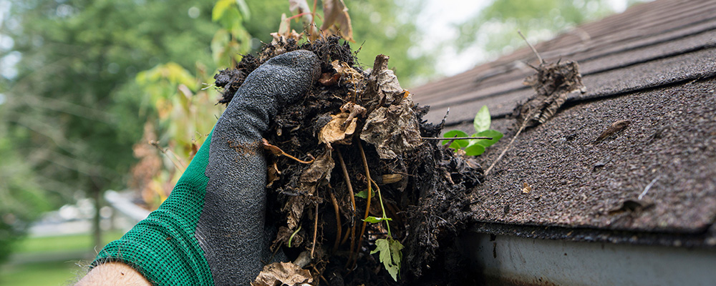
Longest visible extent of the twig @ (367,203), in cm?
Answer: around 7.9 centimetres
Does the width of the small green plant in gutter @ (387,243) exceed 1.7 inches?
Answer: no
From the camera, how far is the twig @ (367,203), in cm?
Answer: around 28.0 centimetres
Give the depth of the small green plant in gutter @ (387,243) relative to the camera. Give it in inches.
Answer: around 11.1 inches
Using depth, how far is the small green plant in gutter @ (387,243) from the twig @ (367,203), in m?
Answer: around 0.027 metres
